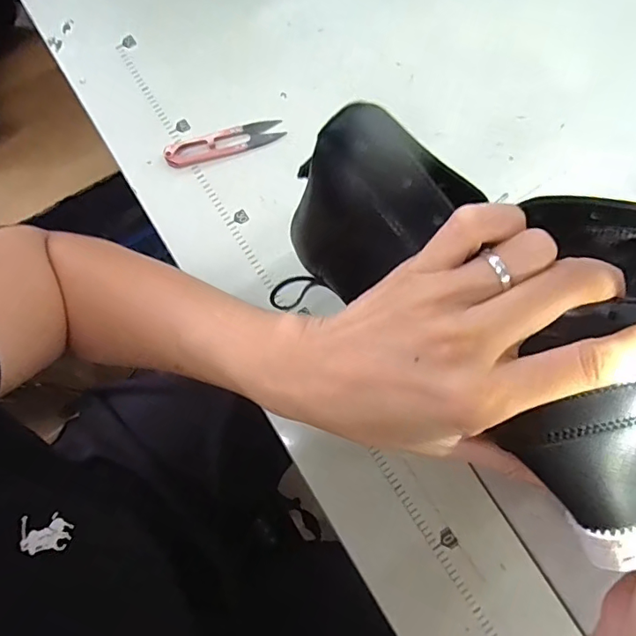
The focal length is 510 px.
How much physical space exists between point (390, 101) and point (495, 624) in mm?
419

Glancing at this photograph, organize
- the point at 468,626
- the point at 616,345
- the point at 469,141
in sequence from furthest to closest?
the point at 469,141 > the point at 468,626 > the point at 616,345

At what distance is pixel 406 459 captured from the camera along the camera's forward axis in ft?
1.25

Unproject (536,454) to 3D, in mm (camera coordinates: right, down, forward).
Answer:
(91, 57, 211)

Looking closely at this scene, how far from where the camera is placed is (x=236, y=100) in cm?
44.5

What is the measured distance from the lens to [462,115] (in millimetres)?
450

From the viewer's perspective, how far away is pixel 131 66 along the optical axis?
17.66 inches

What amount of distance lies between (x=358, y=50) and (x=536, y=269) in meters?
0.34

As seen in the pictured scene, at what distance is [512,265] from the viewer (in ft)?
0.65

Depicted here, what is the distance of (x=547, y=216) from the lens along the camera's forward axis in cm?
28.0

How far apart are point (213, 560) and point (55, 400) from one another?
27.2 cm

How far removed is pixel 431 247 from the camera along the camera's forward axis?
0.691ft

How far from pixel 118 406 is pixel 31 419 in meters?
0.13

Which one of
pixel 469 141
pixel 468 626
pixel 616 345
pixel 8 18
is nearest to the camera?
pixel 616 345

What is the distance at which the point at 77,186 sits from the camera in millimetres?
597

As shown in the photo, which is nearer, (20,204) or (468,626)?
(468,626)

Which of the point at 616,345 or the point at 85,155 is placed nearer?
the point at 616,345

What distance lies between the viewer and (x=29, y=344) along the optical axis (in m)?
0.29

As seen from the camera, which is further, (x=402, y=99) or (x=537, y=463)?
(x=402, y=99)

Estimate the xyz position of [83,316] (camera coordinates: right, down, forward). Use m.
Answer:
(-0.138, -0.001, 0.297)

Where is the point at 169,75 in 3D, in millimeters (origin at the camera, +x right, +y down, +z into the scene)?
(-132, -216, 451)

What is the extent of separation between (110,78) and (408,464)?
411 millimetres

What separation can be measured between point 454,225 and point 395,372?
63mm
